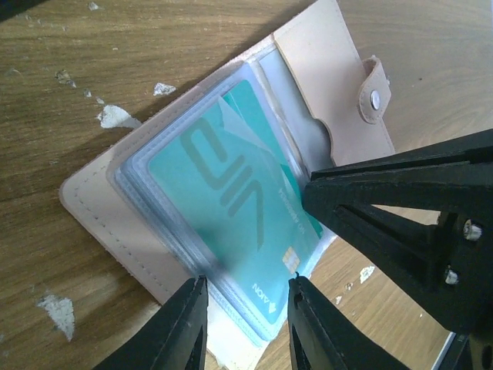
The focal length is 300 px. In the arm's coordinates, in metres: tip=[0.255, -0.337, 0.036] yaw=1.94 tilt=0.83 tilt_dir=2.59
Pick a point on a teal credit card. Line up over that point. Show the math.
Teal credit card: pixel (225, 173)
Where the gripper would land: (216, 284)
Error right in the image: about 0.002 m
Error up in the image: about 0.039 m
Image right, in the arm's axes = (cos(yaw), sin(yaw)) = (cos(1.94), sin(1.94)) = (-0.361, 0.933)
Image up, in the arm's axes = (-sin(yaw), cos(yaw)) = (-0.933, -0.361)
Move = error right * image right + error up * image up = 0.002 * (-0.361, 0.933) + 0.039 * (-0.933, -0.361) = (-0.037, -0.012) m
New position = tip + move = (0.255, -0.337) + (-0.037, -0.012) = (0.218, -0.349) m
Length of the move = sqrt((-0.037)^2 + (-0.012)^2) = 0.039 m
Lined up before moving (within 0.02 m)? 0.039 >= 0.02, so no
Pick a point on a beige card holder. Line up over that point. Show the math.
Beige card holder: pixel (344, 92)
Where the gripper would land: (216, 284)
Error right in the image: about 0.076 m
Error up in the image: about 0.083 m
Image right, in the arm's axes = (cos(yaw), sin(yaw)) = (cos(1.94), sin(1.94)) = (-0.361, 0.933)
Image up, in the arm's axes = (-sin(yaw), cos(yaw)) = (-0.933, -0.361)
Move = error right * image right + error up * image up = 0.076 * (-0.361, 0.933) + 0.083 * (-0.933, -0.361) = (-0.105, 0.041) m
New position = tip + move = (0.255, -0.337) + (-0.105, 0.041) = (0.150, -0.296) m
Length of the move = sqrt((-0.105)^2 + 0.041^2) = 0.113 m
Lined up before moving (within 0.02 m)? 0.113 >= 0.02, so no
